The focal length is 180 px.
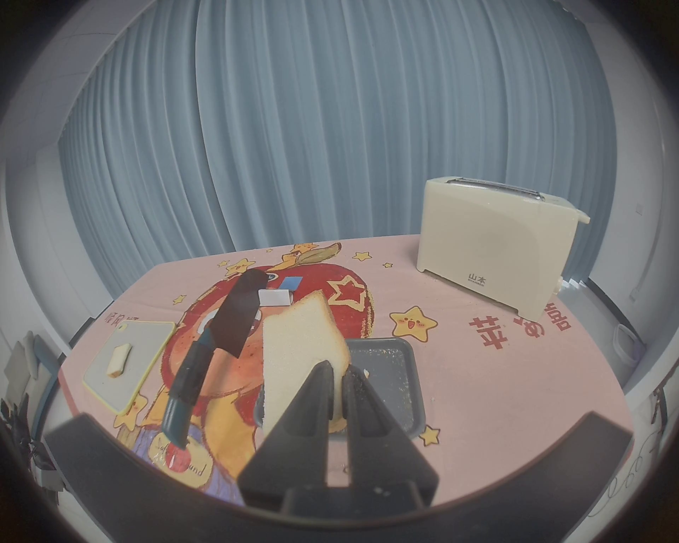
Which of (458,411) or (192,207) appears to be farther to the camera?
(192,207)

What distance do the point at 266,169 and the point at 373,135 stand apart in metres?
0.561

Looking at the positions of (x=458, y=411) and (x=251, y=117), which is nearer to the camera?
(x=458, y=411)

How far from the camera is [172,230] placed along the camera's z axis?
105.6 cm

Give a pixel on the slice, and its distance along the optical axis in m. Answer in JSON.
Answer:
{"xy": [297, 356], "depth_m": 0.094}

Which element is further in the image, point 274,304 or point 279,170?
point 279,170

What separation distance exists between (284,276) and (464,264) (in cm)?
32.1

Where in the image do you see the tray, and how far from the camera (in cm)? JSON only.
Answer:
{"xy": [399, 385], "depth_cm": 16.0}

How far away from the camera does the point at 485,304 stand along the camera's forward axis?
22.7cm

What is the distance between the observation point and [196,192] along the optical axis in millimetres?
870

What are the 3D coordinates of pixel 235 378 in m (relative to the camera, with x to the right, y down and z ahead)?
(-0.125, 0.128, 0.184)

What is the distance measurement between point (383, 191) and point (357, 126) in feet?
1.098

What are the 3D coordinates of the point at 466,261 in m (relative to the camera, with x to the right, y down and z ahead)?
(0.185, -0.015, 0.236)

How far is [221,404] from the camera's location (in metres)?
0.155

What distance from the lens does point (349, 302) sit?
0.279 meters

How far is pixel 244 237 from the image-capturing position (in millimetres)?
1014

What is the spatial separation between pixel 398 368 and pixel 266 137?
1.066m

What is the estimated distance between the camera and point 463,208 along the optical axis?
0.210 m

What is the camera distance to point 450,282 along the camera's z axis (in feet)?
0.922
